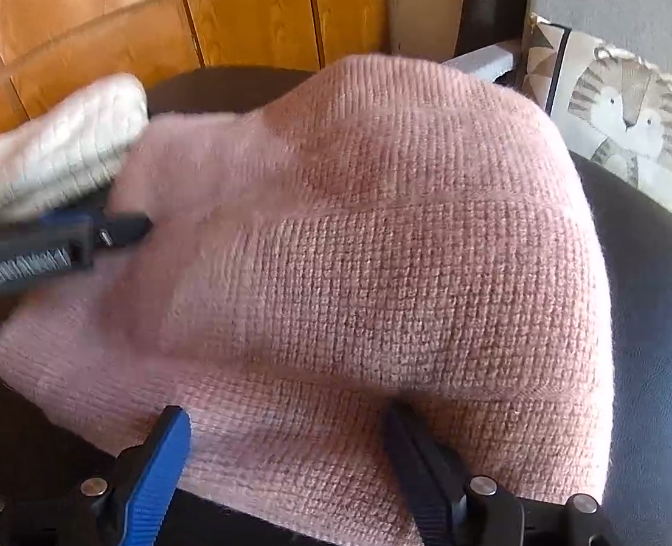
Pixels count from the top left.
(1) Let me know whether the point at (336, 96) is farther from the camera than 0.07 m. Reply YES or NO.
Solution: YES.
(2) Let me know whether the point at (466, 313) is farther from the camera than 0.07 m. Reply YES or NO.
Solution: YES.
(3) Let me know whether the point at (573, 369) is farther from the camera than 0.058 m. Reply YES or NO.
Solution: YES.
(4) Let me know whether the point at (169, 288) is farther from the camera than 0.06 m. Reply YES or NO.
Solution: YES.
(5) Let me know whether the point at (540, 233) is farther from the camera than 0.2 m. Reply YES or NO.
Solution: NO.
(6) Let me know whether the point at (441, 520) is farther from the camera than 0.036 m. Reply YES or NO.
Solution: YES.
